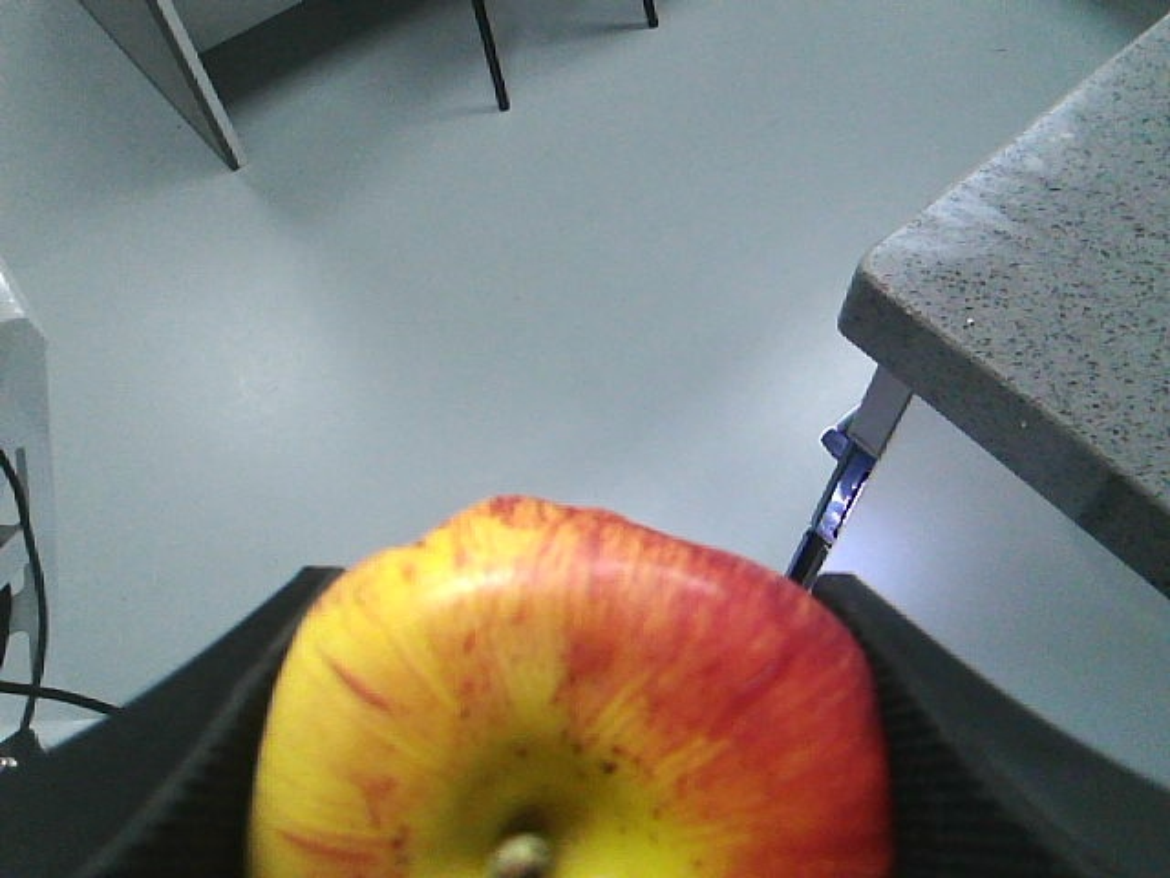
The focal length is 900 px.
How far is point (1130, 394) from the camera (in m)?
0.329
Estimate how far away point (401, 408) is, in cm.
133.6
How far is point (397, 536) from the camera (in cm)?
124.1
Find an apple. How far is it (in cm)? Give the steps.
Pixel: (545, 690)
Endpoints: (275, 687), (872, 687)
Size in pixels = 872 - 275 = 597 px
Physical size ≈ 5.9 cm
Depth = focal length × physical size / size in pixels = 900 × 5.9 / 597 = 8.9 cm
